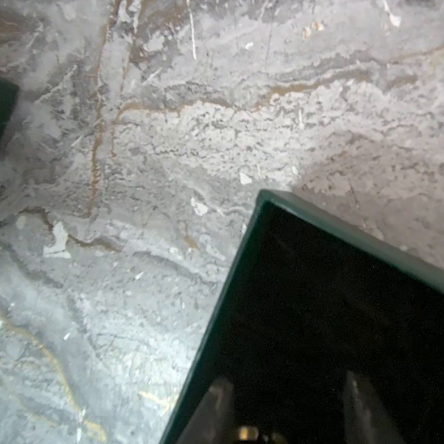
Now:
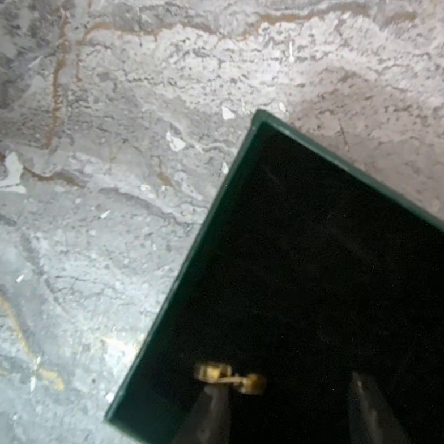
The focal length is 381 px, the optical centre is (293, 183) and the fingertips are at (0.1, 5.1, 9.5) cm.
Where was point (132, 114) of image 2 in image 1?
[160, 183]
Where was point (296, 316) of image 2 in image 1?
[314, 377]
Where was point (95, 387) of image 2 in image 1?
[134, 439]
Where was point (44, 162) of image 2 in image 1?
[86, 229]
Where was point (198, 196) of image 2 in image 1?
[221, 256]
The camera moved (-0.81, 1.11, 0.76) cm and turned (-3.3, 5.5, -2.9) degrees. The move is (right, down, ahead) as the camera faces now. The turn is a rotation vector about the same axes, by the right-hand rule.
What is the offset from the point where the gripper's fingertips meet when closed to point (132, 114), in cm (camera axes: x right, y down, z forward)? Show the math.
Same point in image 1: (160, 183)
Lens distortion: small, but non-square pixels can throw off triangulation
Depth ≈ 12.9 cm
Right of the camera = (x - centre x) · depth / focal length = (132 - 293) · 12.9 / 381 = -5.5 cm
Down from the camera = (y - centre y) · depth / focal length = (114 - 183) · 12.9 / 381 = -2.3 cm
Offset = (right, down, depth) - fingertips = (-5.5, -2.3, 12.9) - (0.1, 5.1, 9.5) = (-5.6, -7.4, 3.4) cm
Between the fingers? no
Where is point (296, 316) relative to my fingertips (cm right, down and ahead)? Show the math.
Same point in image 1: (314, 377)
Lens distortion: small, but non-square pixels can throw off triangulation
Depth ≈ 11.8 cm
Right of the camera ≈ 0.1 cm
Down from the camera ≈ 3.9 cm
Offset = (right, down, depth) - fingertips = (0.1, 3.9, 11.8) - (0.1, 5.1, 9.5) = (0.0, -1.2, 2.3) cm
Between the fingers? no
